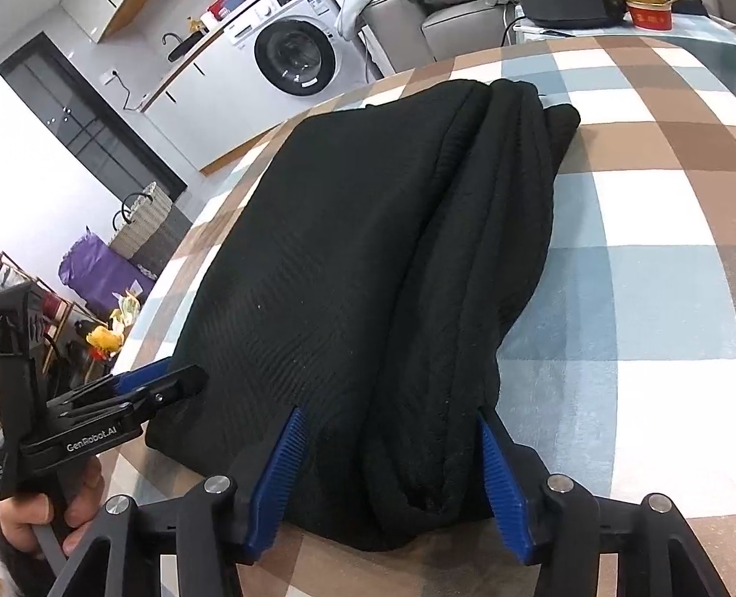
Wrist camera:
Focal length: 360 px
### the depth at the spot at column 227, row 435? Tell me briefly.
About 15.5 centimetres.

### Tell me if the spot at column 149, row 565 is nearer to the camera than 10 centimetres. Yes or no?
yes

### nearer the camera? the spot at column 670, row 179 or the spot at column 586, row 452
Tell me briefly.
Pretty sure it's the spot at column 586, row 452.

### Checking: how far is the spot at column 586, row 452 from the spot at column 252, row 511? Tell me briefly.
approx 11.1 centimetres

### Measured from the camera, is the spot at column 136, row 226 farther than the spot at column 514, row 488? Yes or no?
yes

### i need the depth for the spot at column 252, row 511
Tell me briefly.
About 6.5 centimetres from the camera.

